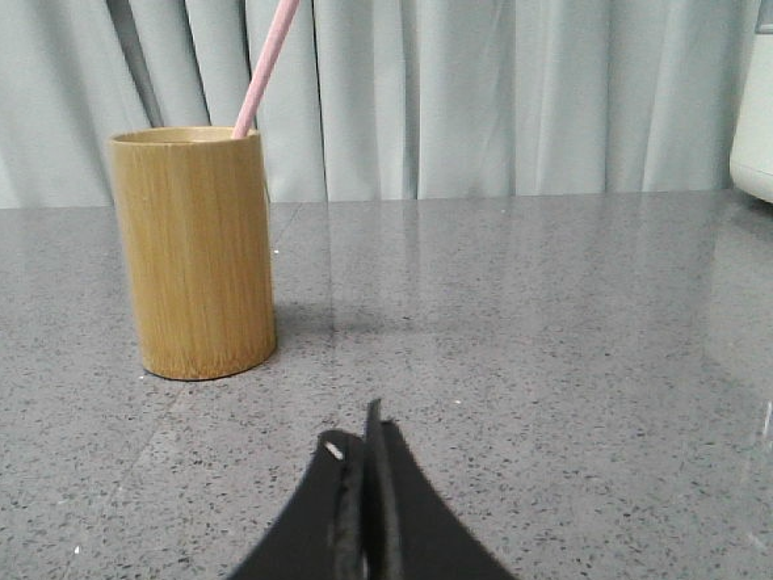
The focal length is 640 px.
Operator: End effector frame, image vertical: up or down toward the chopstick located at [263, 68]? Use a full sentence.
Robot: Judging by the wrist camera, the tool tip reaches alignment with the chopstick located at [263, 68] by moving up.
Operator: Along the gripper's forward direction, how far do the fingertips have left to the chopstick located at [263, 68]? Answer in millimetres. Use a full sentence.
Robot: To be level with the chopstick located at [263, 68], the gripper must still advance 243 millimetres.
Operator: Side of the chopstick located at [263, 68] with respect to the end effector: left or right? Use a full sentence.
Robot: To grasp the chopstick located at [263, 68], the jaws have to slide left.
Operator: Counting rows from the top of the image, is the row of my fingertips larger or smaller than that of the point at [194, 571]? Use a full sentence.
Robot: The row number is smaller for the fingertips.
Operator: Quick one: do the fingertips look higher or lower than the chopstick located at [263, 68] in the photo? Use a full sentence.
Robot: In the photo, the fingertips appear lower than the chopstick located at [263, 68].
